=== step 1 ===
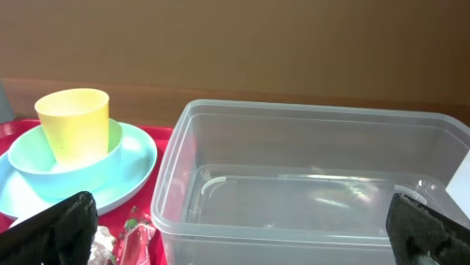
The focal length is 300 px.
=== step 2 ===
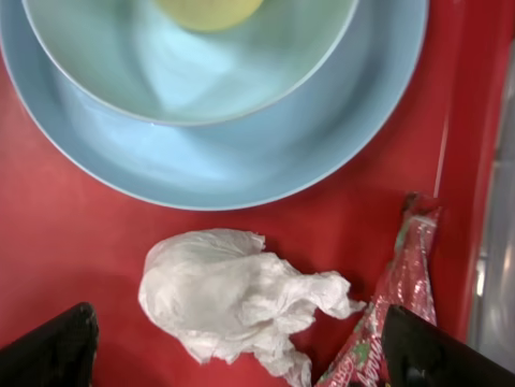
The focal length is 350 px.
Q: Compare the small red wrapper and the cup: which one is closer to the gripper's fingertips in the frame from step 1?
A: the small red wrapper
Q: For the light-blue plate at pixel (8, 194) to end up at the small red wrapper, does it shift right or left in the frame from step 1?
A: right
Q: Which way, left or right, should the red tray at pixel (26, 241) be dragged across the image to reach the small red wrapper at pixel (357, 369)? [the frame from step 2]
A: right
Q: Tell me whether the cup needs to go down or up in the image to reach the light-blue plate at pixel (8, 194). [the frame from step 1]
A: down
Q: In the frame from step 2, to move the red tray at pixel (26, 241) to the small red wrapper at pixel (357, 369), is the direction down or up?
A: down
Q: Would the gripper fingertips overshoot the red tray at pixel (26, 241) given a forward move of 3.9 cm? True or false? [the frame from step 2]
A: false
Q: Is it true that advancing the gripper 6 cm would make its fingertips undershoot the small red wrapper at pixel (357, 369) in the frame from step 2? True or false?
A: false
